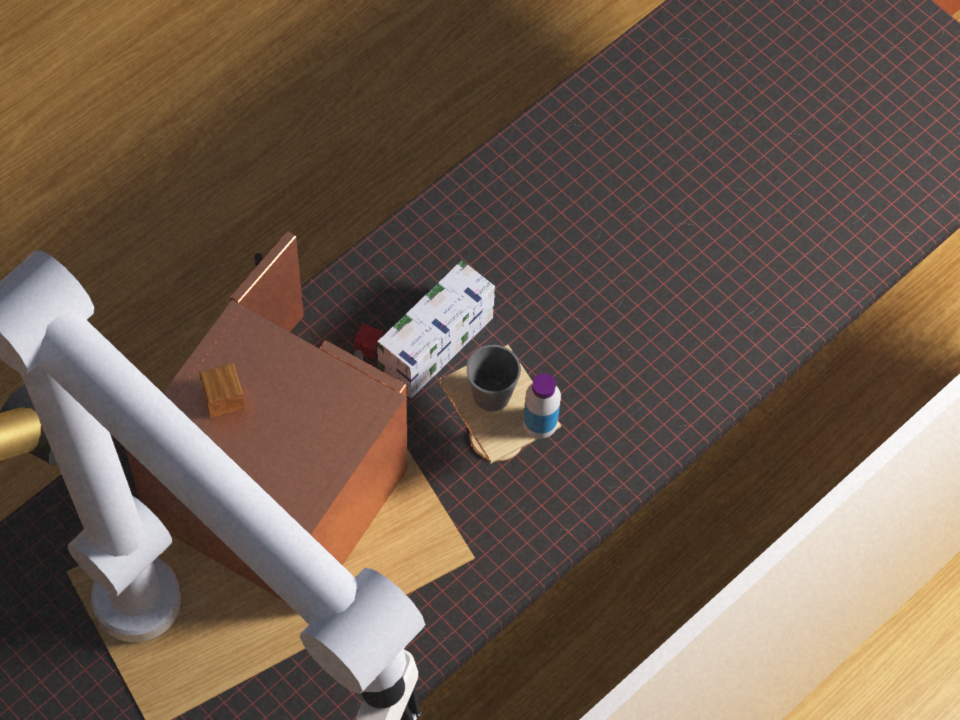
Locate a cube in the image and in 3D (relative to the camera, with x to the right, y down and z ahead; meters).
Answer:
(368, 341), at (-0.153, -0.025, 3.197)

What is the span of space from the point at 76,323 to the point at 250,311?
0.64 metres

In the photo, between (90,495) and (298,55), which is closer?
(90,495)

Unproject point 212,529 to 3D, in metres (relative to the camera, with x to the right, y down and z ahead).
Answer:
(-0.271, 0.172, 2.362)

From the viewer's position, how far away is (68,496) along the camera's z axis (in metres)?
3.12

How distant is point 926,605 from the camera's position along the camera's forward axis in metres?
3.85

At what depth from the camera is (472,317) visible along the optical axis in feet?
10.44

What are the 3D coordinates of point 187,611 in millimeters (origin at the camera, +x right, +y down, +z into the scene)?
(-382, 328, 3044)

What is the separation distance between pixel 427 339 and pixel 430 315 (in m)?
0.04

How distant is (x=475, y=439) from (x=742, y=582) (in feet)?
1.52

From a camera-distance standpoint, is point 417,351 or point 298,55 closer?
point 417,351

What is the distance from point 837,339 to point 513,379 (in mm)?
1183

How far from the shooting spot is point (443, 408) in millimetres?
3189

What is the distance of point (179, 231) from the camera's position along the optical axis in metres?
4.14

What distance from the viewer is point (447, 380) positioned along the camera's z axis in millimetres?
3086

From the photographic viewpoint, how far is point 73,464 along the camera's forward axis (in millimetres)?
2612

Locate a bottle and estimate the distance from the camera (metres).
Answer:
[541, 406], 2.974 metres

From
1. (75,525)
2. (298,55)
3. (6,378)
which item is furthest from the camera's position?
(298,55)

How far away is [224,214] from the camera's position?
4160 mm
